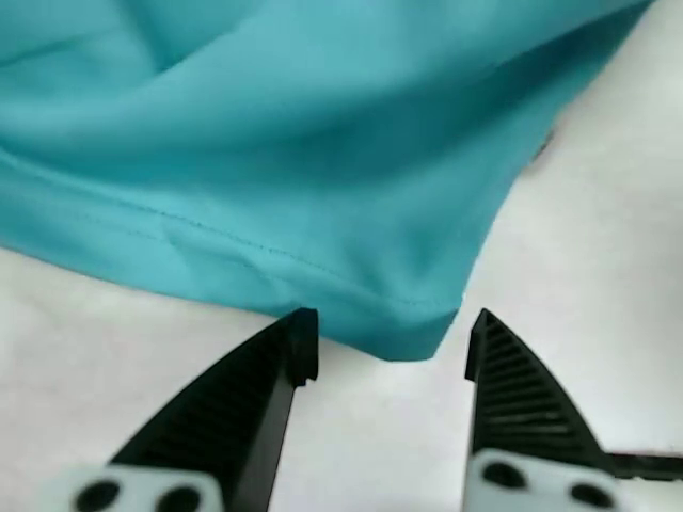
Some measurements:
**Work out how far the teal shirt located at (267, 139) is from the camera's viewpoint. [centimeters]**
12.0 cm or so.

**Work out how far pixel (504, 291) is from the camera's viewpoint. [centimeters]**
14.0 cm or so.

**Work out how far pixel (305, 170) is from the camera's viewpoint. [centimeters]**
12.6 cm or so.

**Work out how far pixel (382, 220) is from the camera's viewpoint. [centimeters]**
12.9 cm or so.

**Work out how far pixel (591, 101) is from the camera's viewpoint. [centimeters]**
11.7 cm or so.

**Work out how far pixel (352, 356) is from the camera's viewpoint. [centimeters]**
14.9 cm or so.

